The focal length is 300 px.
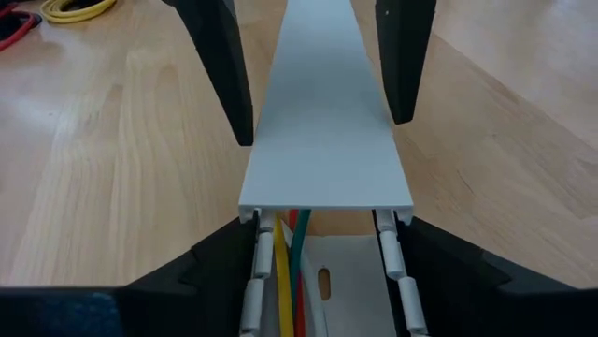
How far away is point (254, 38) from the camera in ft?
0.899

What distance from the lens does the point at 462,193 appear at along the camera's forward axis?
0.488 ft

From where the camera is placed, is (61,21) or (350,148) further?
(61,21)

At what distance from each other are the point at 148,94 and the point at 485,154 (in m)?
0.232

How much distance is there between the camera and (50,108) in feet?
0.741

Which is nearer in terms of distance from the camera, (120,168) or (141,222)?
(141,222)

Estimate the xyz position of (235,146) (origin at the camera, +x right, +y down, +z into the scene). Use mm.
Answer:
(-40, -15, 184)

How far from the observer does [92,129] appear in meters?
0.206

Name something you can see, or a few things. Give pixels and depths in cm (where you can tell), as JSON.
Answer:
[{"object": "cables", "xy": [297, 243]}, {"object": "slotted white channel", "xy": [329, 290], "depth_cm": 12.5}]

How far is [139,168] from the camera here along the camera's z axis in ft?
0.587

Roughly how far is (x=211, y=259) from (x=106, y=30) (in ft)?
1.118

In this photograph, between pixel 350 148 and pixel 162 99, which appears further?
pixel 162 99

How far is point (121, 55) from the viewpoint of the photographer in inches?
10.68

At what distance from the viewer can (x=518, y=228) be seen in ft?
0.438

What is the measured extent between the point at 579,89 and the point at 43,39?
1.517ft

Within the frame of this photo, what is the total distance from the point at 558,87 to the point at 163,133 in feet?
0.852

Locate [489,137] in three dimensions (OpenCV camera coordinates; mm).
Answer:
(108, -20, 172)

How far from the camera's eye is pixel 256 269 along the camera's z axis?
8.3 centimetres
